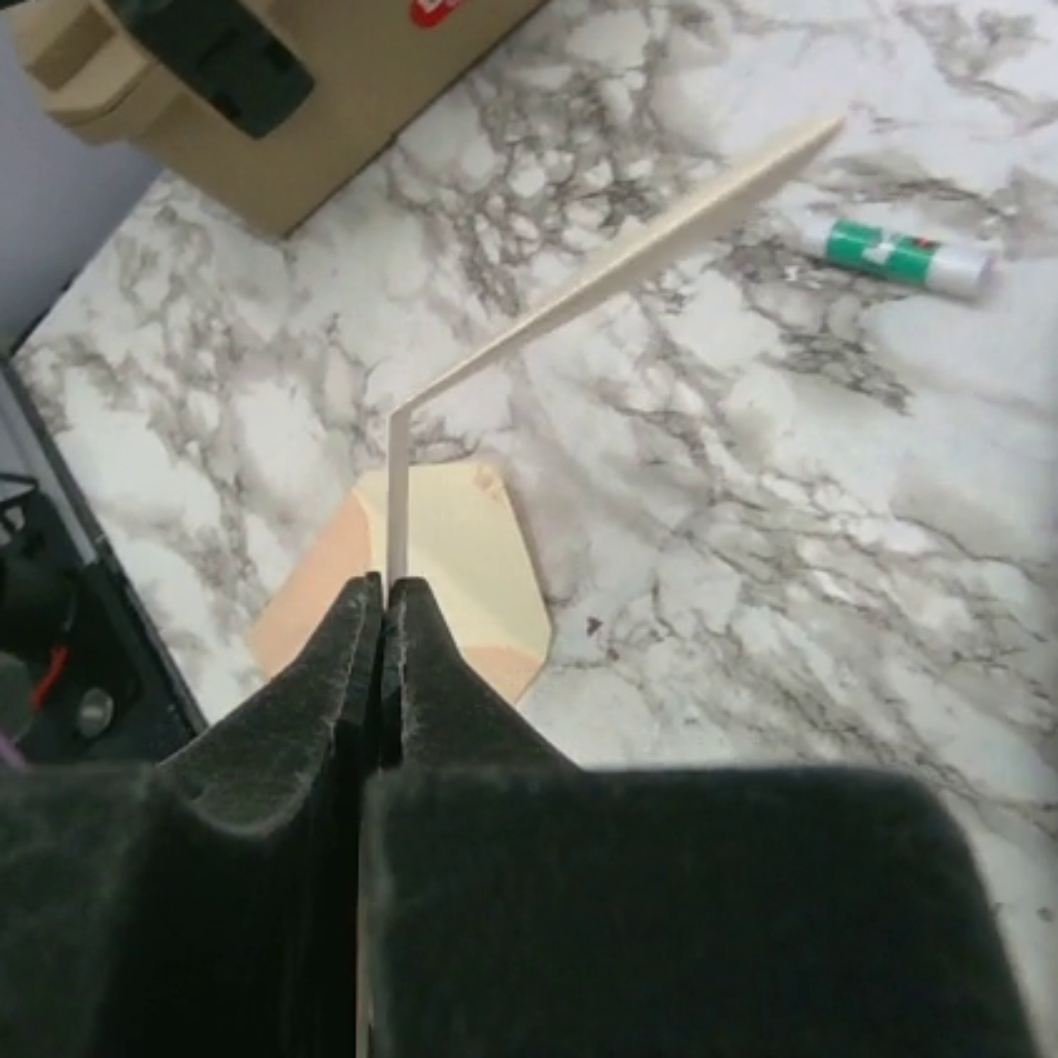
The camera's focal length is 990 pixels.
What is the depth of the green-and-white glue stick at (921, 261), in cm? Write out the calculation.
True size ≈ 8.6 cm
Endpoints: (804, 236), (985, 276)
Size in the image = √((985 − 804)² + (276 − 236)²) = 185 px
Distance from the camera = focal length × true size ÷ size in the image = 990 × 8.6 ÷ 185 = 46.0 cm
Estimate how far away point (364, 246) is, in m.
0.634
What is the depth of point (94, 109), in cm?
51.0
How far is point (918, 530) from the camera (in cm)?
41.5
